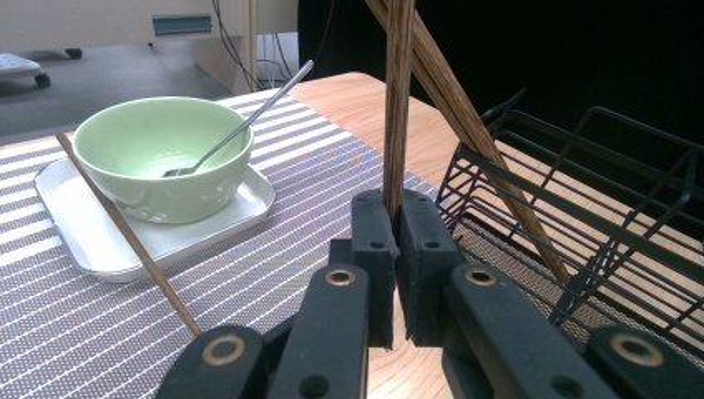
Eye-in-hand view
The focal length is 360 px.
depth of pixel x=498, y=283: 7.0 cm.
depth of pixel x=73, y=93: 152.1 cm.
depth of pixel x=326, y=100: 51.9 cm.
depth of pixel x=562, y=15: 78.2 cm.
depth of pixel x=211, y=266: 26.7 cm.
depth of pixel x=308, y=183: 36.2 cm.
